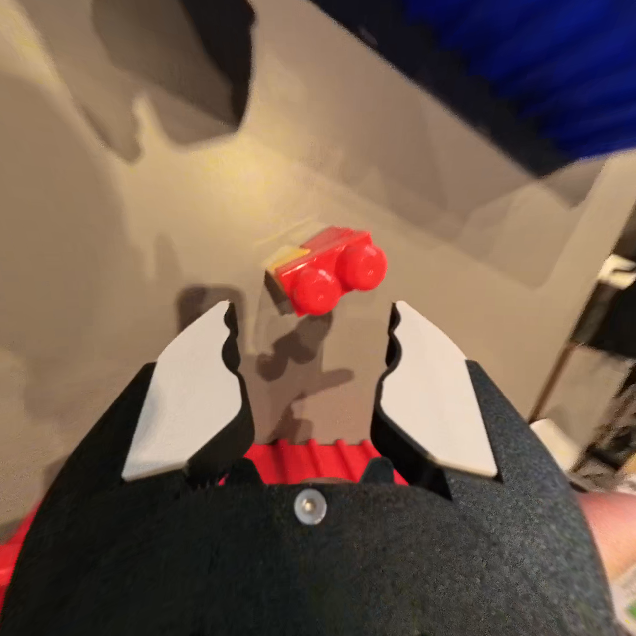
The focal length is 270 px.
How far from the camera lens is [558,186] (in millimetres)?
273

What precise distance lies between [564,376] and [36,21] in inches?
23.35

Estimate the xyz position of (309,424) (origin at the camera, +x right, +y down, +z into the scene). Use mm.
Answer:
(-9, 108, 271)

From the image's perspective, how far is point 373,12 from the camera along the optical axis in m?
0.185

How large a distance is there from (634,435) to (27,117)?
11.648ft

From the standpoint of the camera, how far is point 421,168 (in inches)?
8.94

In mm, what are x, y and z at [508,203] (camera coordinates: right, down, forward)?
(188, -112, 262)

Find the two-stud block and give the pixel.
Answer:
[330,272]

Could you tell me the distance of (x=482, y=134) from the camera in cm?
23.3

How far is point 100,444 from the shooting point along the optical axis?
0.064 meters

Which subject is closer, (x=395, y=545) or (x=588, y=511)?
(x=395, y=545)

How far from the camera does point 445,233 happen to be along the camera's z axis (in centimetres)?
25.2

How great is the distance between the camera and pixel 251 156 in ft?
0.620

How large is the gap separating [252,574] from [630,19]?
0.289 meters

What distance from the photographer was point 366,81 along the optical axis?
0.642 ft

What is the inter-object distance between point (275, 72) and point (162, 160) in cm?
9.5

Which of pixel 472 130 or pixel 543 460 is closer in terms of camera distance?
pixel 543 460

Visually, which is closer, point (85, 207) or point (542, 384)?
point (85, 207)
